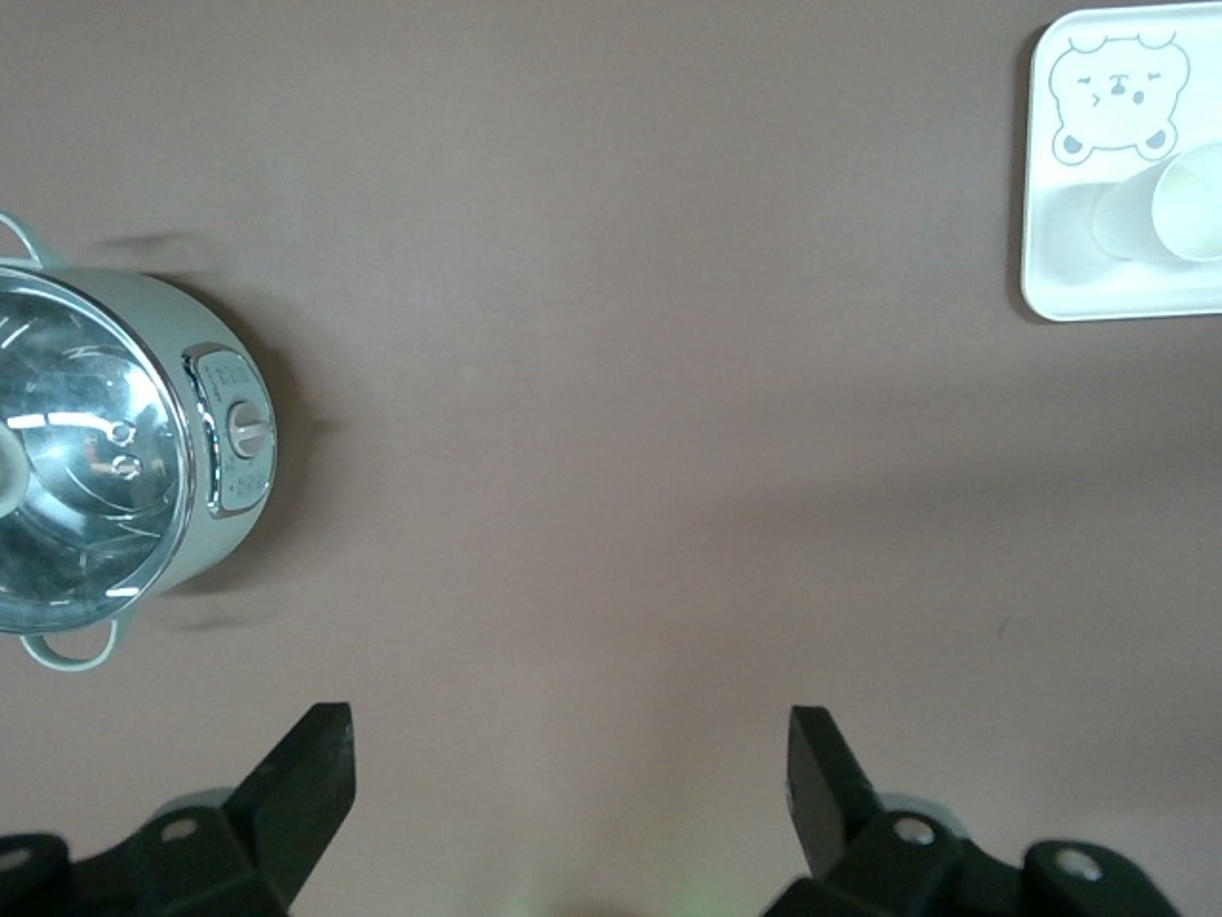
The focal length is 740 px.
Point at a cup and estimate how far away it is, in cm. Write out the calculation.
Pixel: (1159, 214)
Edges: (1157, 165), (1157, 260)
Span in the image = 260 - 165 = 95 px
True span ~ 6.4 cm
Distance from the camera = focal length * true span / span in the image = 740 * 6.4 / 95 = 49.9 cm
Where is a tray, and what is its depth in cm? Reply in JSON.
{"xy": [1152, 58], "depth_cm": 54.6}
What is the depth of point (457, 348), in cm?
59.1
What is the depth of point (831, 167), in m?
0.564
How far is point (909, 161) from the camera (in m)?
0.562
